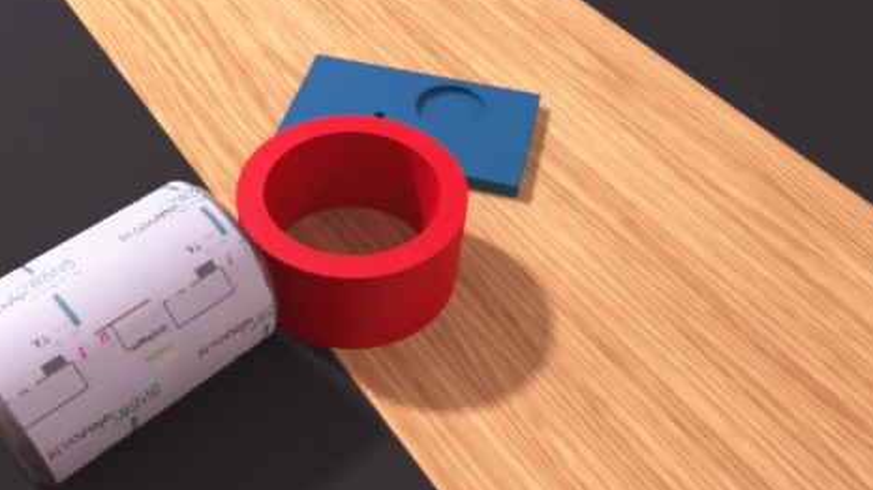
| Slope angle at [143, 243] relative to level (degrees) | 5 |
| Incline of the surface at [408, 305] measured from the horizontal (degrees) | 90 |
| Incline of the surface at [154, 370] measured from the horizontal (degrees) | 73 |
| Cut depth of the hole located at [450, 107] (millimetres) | 4 |
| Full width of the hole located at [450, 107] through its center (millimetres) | 39 |
